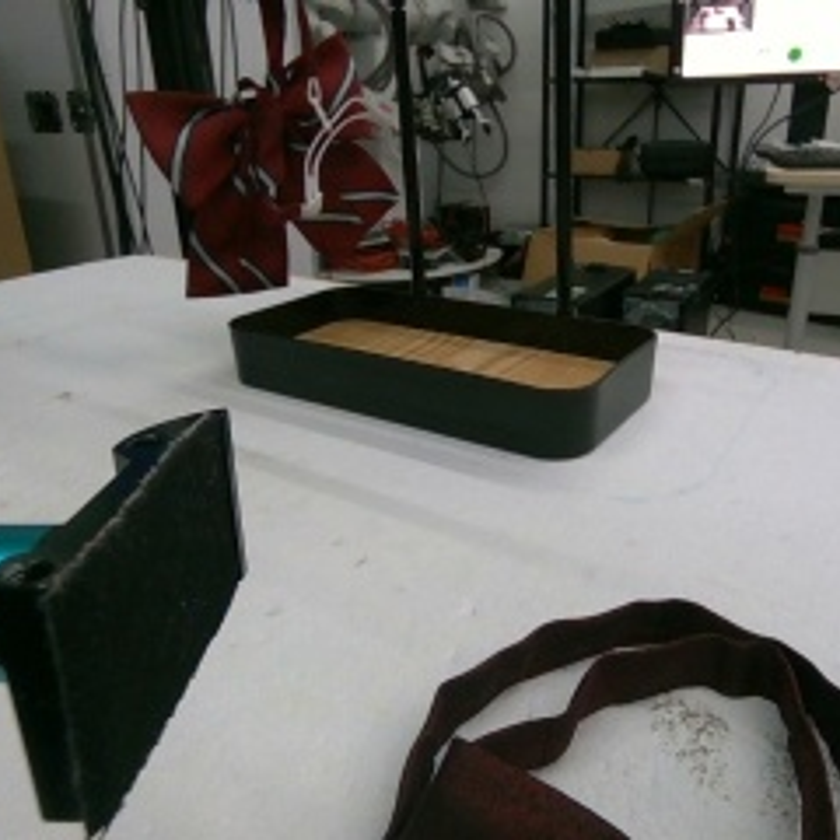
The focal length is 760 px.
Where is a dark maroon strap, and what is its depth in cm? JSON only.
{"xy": [694, 649], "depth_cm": 18.2}
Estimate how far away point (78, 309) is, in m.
0.539
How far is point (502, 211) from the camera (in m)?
3.407
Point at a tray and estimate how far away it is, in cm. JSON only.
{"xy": [439, 341], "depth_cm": 41.1}
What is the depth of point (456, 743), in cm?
13.0
